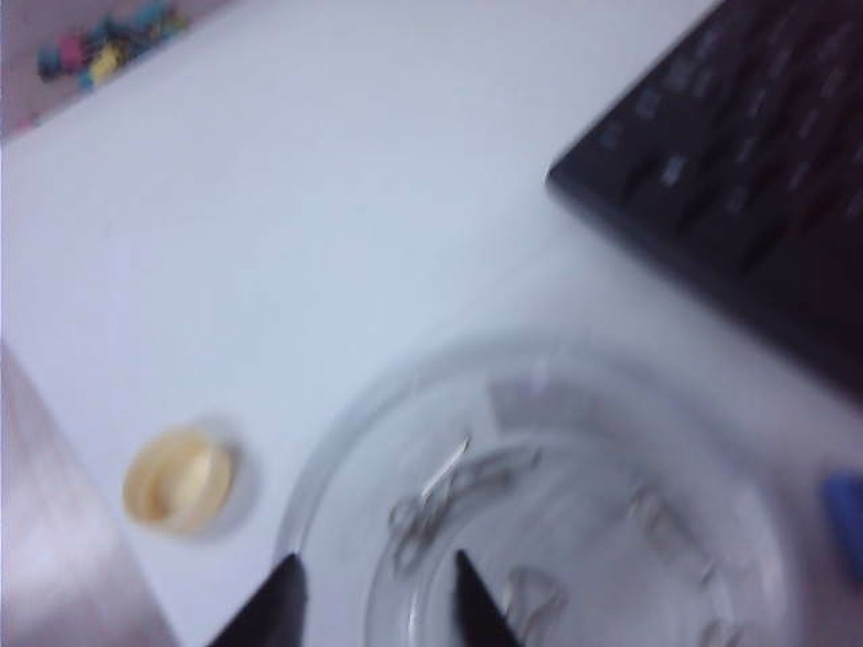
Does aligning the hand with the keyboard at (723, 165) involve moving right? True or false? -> True.
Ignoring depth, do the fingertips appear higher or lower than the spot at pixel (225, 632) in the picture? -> In the picture, the fingertips appear higher than the spot at pixel (225, 632).
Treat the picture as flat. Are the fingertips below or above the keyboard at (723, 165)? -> The fingertips appear below the keyboard at (723, 165) in the picture.
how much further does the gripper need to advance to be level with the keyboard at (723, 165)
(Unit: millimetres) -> It's 147 millimetres.
